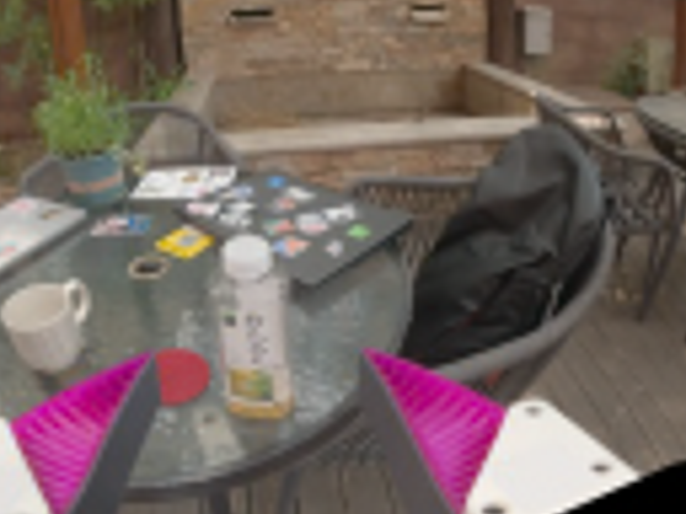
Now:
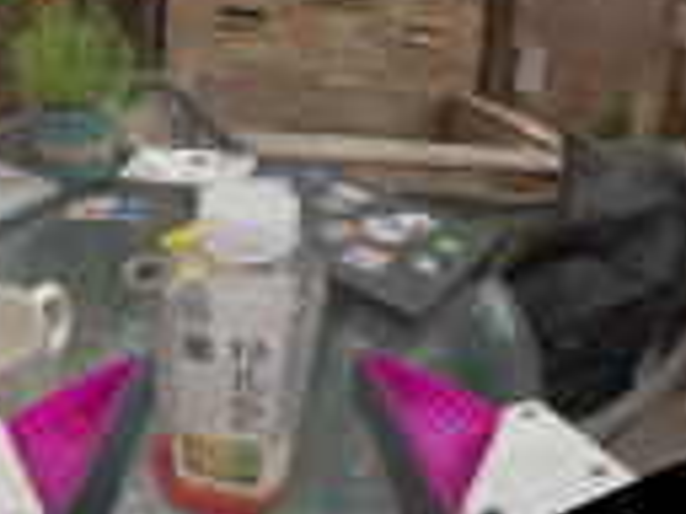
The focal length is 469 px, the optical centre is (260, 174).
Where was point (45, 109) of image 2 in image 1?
[67, 159]
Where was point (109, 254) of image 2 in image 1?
[121, 258]
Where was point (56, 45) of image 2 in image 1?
[68, 112]
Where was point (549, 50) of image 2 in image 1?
[554, 10]
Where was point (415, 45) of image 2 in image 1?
[421, 22]
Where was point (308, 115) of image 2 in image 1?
[326, 101]
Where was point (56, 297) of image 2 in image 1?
[78, 288]
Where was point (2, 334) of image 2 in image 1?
[49, 312]
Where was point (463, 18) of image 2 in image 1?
out of view
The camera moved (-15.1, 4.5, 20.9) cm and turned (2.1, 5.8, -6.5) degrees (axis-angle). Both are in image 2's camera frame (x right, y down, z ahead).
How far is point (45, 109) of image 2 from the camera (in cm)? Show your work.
Match in image 1: (67, 159)
Lens distortion: too large to triangulate
Depth by eye ~ 64.0 cm
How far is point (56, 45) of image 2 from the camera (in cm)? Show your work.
Match in image 1: (68, 112)
Lens distortion: too large to triangulate
Depth by eye ~ 61.1 cm
